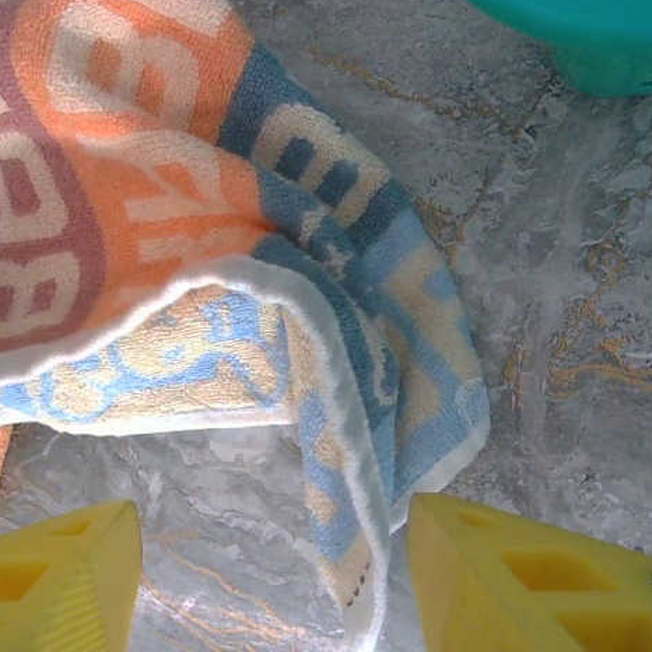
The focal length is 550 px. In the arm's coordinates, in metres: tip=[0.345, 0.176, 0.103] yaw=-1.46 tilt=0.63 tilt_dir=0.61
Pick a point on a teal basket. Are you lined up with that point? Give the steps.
Teal basket: pixel (624, 37)
Going straight down, the gripper lands at: (341, 467)
Gap right in the picture ≈ 0.052 m
Gap up in the picture ≈ 0.065 m
Picture right, in the arm's axes = (cos(yaw), sin(yaw)) = (cos(-1.46), sin(-1.46)) = (0.111, -0.994)
Picture up, in the arm's axes = (-sin(yaw), cos(yaw)) = (0.994, 0.111)
Move = gap right × picture right + gap up × picture up = 0.052 × (0.111, -0.994) + 0.065 × (0.994, 0.111) = (0.070, -0.044) m
Target = tip + move = (0.345, 0.176) + (0.070, -0.044) = (0.415, 0.132) m
Length of the move = √(0.070² + (-0.044)²) = 0.083 m
Lined up (within 0.02 m)? 0.083 ≥ 0.02, so no
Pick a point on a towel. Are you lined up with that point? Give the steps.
Towel: pixel (149, 242)
Going straight down, the gripper lands at: (341, 467)
Gap right in the picture ≈ -0.055 m
Gap up in the picture ≈ 0.065 m
Picture right, in the arm's axes = (cos(yaw), sin(yaw)) = (cos(-1.46), sin(-1.46)) = (0.111, -0.994)
Picture up, in the arm's axes = (-sin(yaw), cos(yaw)) = (0.994, 0.111)
Move = gap right × picture right + gap up × picture up = -0.055 × (0.111, -0.994) + 0.065 × (0.994, 0.111) = (0.059, 0.062) m
Target = tip + move = (0.345, 0.176) + (0.059, 0.062) = (0.404, 0.238) m
Length of the move = √(0.059² + 0.062²) = 0.086 m
Lined up (within 0.02 m)? 0.086 ≥ 0.02, so no
